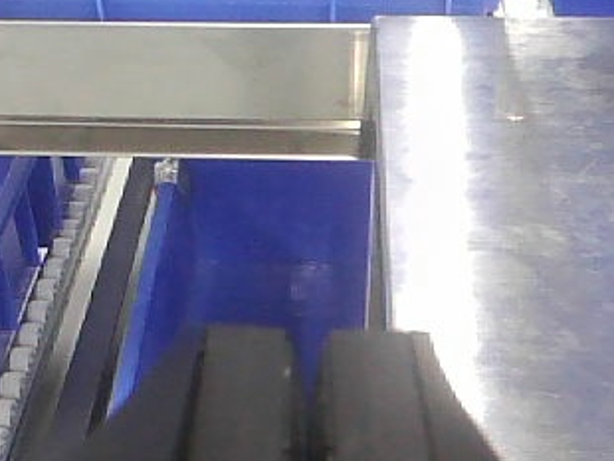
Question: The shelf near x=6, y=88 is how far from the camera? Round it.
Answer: The depth is 58 centimetres.

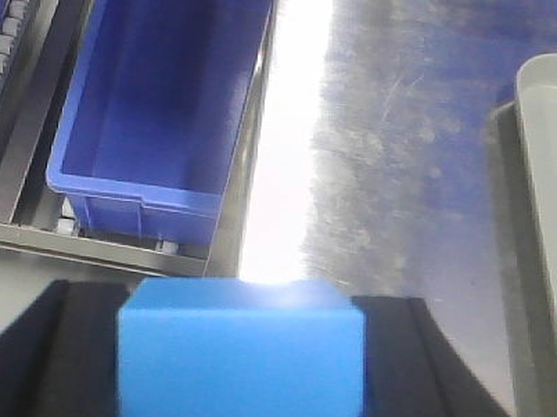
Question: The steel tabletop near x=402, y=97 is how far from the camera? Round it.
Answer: The depth is 37 centimetres.

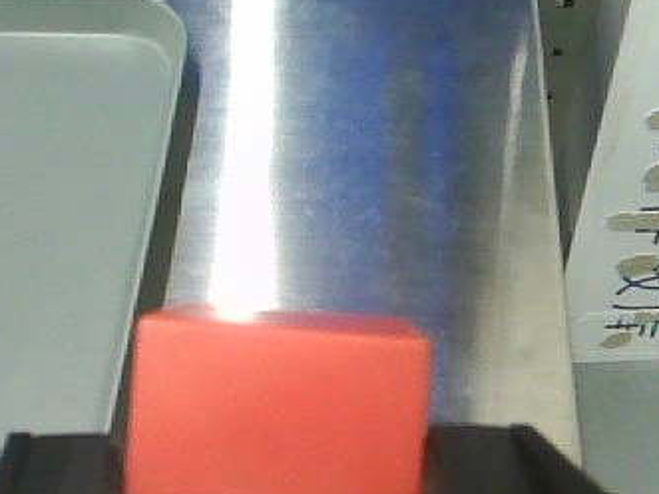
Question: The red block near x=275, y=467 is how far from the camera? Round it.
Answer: The depth is 10 centimetres.

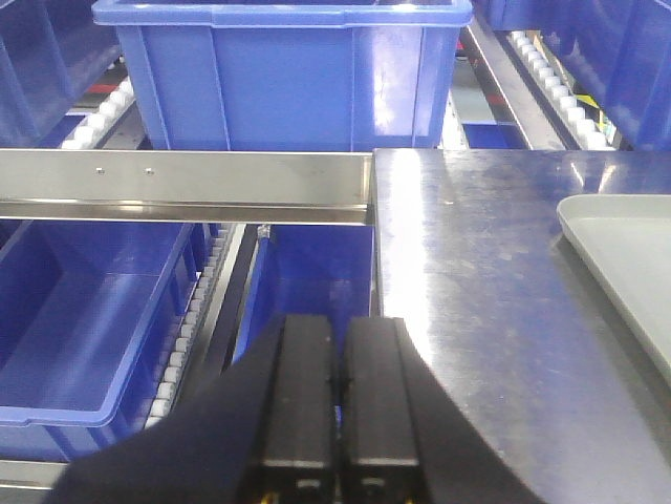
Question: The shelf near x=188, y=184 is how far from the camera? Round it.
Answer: The depth is 59 centimetres.

